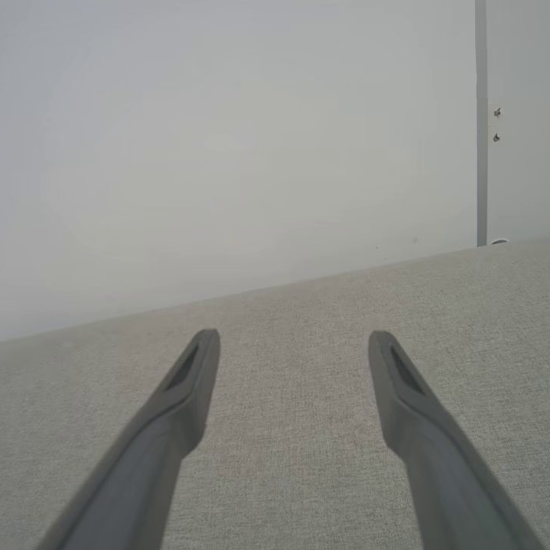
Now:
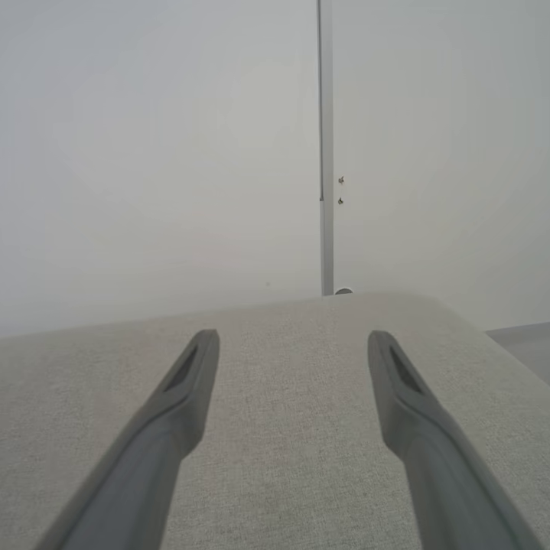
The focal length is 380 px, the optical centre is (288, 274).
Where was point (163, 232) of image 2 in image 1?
[304, 193]
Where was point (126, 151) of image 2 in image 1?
[266, 113]
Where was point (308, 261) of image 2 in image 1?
[459, 210]
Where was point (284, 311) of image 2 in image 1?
[453, 260]
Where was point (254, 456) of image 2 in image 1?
[475, 406]
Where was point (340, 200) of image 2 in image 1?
[496, 137]
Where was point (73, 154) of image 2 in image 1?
[218, 123]
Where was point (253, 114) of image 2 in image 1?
[394, 50]
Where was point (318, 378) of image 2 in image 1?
[524, 326]
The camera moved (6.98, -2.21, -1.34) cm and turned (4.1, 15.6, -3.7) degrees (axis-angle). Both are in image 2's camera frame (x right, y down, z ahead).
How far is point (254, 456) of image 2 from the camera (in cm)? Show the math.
Match in image 1: (475, 406)
Lens distortion: small
Without the rotation = (475, 406) rotated by (-4.1, -15.6, 3.7) degrees = (353, 432)
Parallax in x = 353 - 254 = 99 px
Pixels from centre = 353 - 288 = 65 px
Depth = (focal length × move right - pixels from centre × move ahead) / parallax = (380 × 6.98 - 65 × (-1.34)) / 99 = (2652.4 - (-87.1)) / 99 = 2739.5 / 99 = 27.7 cm
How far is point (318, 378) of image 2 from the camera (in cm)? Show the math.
Match in image 1: (524, 326)
Lens distortion: small
Without the rotation = (524, 326) rotated by (-4.1, -15.6, 3.7) degrees = (397, 357)
Parallax in x = 397 - 318 = 79 px
Pixels from centre = 397 - 288 = 109 px
Depth = (focal length × move right - pixels from centre × move ahead) / parallax = (380 × 6.98 - 109 × (-1.34)) / 79 = (2652.4 - (-146.06)) / 79 = 2798.46 / 79 = 35.4 cm
